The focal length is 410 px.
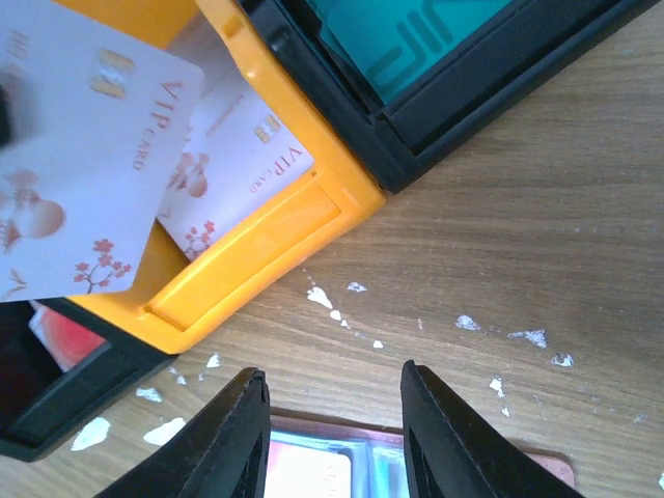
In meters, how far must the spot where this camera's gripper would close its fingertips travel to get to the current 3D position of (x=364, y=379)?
0.086

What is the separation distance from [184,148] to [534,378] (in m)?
0.187

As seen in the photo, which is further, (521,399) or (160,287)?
(160,287)

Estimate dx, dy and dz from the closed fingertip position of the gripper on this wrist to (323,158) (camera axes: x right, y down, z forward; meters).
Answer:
(-0.004, -0.064, 0.041)

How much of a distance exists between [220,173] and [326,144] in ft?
0.269

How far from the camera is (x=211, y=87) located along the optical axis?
206mm

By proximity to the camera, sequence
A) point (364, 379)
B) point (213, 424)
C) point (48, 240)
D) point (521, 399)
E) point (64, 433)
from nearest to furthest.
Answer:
point (213, 424), point (48, 240), point (521, 399), point (364, 379), point (64, 433)

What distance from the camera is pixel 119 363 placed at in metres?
0.183

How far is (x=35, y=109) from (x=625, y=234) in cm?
18.5

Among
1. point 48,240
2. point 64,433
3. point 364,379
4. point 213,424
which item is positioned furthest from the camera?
point 64,433

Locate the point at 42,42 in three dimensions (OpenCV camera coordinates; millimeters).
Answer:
(-68, -49, 94)

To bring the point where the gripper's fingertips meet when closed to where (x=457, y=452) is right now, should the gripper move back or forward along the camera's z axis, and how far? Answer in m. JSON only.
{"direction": "back", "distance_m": 0.033}

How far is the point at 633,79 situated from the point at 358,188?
0.108 m

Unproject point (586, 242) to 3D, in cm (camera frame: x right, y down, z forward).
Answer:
(9.3, -0.3, 14.7)

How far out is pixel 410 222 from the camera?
17.6 cm

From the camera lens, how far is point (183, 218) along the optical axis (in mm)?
205

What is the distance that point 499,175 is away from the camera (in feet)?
0.532

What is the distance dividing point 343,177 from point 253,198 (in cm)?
6.6

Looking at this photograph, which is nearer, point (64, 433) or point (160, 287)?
point (160, 287)

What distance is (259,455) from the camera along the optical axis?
93mm

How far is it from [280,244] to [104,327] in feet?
0.269

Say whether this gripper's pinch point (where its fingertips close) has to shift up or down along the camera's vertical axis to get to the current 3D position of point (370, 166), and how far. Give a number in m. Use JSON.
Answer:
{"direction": "up", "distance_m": 0.062}

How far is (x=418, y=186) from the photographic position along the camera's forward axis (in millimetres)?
176

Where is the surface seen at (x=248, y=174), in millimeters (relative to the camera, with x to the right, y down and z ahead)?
(-40, -36, 192)

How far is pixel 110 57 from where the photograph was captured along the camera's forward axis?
106 mm

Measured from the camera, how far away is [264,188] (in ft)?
0.626

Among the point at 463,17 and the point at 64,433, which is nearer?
the point at 463,17
